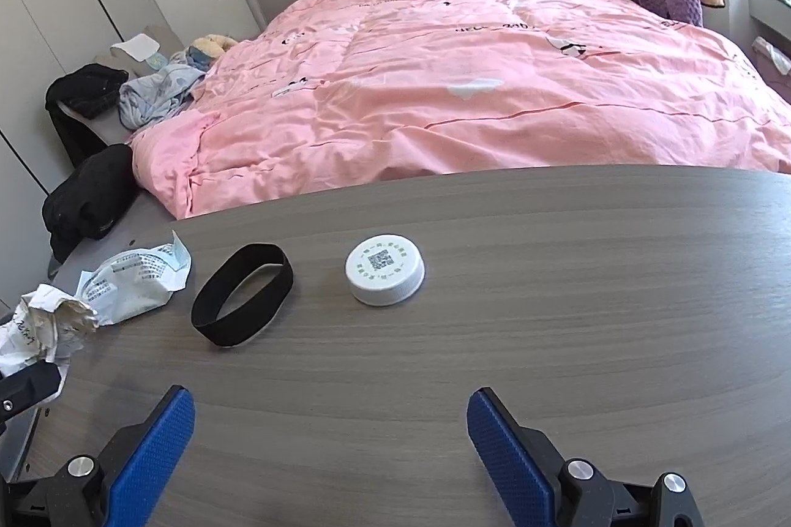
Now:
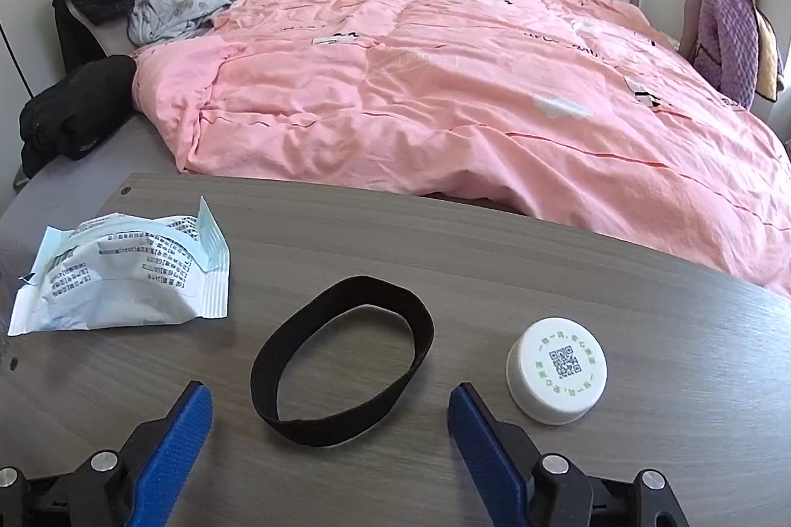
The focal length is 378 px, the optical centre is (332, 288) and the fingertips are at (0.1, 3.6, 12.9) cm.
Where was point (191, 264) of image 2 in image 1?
[166, 266]
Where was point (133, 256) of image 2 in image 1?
[133, 269]
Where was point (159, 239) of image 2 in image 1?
[145, 255]
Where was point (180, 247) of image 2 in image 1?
[159, 259]
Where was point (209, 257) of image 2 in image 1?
[179, 262]
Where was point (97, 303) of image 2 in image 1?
[116, 304]
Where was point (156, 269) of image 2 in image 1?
[145, 272]
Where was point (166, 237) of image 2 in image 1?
[150, 254]
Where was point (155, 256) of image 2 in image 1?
[143, 265]
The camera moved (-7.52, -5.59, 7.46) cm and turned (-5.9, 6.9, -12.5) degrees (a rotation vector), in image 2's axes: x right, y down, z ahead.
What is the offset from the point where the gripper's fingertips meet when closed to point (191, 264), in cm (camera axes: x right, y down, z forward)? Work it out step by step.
Same point in image 1: (166, 266)
Lens distortion: small
Without the rotation = (166, 266) rotated by (5.9, -6.9, 12.5) degrees = (119, 180)
Shift in y = 180 - 264 = -84 px
Pixels from centre = 180 - 288 = -108 px
Depth = (focal length * move down - pixels from centre * move ahead) / shift = (378 * (-5.59) - (-108) * 7.46) / (-84) = (-2113.02 - (-805.68)) / (-84) = -1307.34 / (-84) = 15.6 cm
Right of the camera: about -6.1 cm
Down from the camera: about -1.0 cm
Offset = (right, down, depth) - fingertips = (-6.1, -1.0, 15.6) - (0.1, 3.6, 12.9) = (-6.2, -4.6, 2.7) cm
Between the fingers? no
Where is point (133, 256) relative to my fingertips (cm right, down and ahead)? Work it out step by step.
Same point in image 1: (133, 269)
Lens distortion: too large to triangulate
Estimated depth: about 13.9 cm
Right of the camera: about -8.2 cm
Down from the camera: about -1.3 cm
Offset = (right, down, depth) - fingertips = (-8.2, -1.3, 13.9) - (0.1, 3.6, 12.9) = (-8.3, -4.9, 1.0) cm
Between the fingers? no
